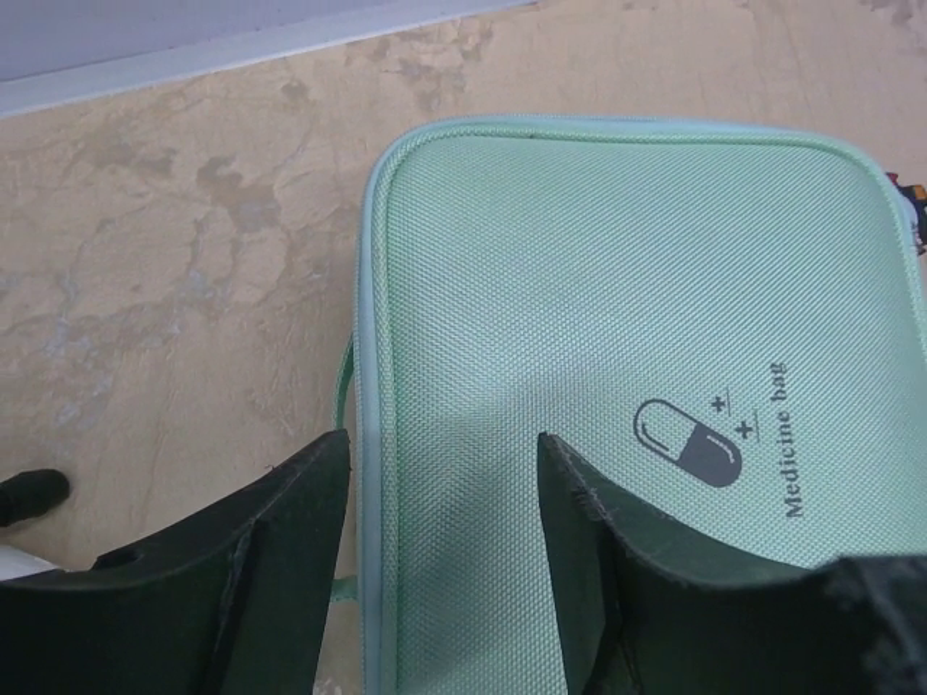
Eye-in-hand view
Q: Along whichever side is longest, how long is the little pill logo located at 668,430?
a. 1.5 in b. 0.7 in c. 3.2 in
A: a
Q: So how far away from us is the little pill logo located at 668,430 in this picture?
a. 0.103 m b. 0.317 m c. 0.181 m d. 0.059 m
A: c
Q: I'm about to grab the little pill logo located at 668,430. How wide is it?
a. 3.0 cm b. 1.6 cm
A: b
